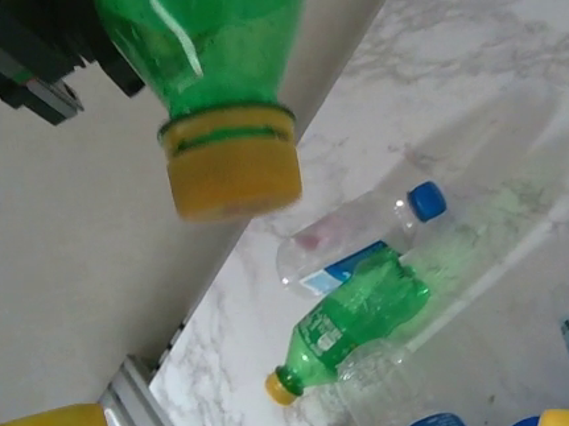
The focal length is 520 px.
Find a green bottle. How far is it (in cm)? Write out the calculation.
Pixel: (382, 296)
Edge pixels: (269, 395), (409, 269)
Apparent size = √((409 − 269)² + (395 − 269)²) = 188 px
True size ≈ 15.8 cm
Distance from the camera = focal length × true size / apparent size = 520 × 15.8 / 188 = 43.7 cm
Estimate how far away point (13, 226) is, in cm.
53.4
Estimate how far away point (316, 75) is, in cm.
71.4
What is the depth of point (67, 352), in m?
0.613
